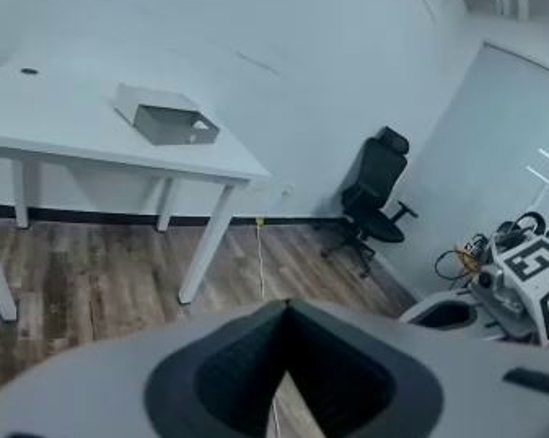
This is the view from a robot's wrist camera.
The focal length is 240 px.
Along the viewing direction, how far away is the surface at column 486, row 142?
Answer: 1.56m, roughly.
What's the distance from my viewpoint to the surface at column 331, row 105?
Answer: It's about 1.45m away.
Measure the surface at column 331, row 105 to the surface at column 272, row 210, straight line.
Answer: Around 0.89m, point to point.
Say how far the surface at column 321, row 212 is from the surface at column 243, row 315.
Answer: That's roughly 2.25m.
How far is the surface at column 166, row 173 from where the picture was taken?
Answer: I'd say 0.60m.
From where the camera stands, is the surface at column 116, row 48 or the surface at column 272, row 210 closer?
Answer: The surface at column 116, row 48 is closest.
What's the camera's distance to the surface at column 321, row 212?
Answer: It's about 2.30m away.
